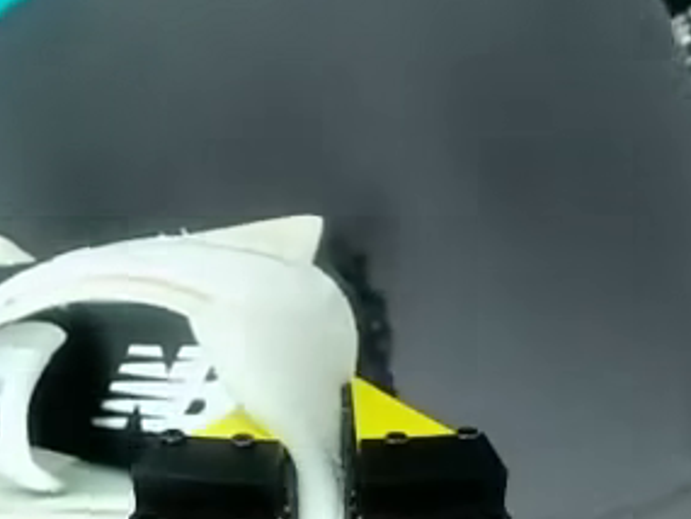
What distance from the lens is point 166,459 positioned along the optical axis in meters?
0.08

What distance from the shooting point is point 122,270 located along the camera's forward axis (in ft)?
0.39

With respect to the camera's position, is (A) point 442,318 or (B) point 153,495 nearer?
(B) point 153,495

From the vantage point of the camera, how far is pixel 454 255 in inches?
13.10

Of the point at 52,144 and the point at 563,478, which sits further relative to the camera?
the point at 52,144

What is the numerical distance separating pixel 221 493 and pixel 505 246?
28.3 centimetres

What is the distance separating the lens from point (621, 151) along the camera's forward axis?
304 millimetres

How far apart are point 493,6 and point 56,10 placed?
0.36 metres

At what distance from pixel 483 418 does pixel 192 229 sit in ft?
0.82

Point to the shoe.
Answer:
(69, 345)

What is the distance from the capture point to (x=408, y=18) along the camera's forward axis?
12.39 inches

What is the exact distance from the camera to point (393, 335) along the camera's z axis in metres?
0.35

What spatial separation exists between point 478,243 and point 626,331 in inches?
5.00

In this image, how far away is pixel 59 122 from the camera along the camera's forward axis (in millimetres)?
371

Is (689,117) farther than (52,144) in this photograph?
No

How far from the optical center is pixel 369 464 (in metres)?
0.08

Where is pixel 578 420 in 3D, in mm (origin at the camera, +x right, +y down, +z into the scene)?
(168, 121, 334)

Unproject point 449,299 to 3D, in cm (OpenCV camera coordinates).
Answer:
(6.9, 2.8, 33.7)
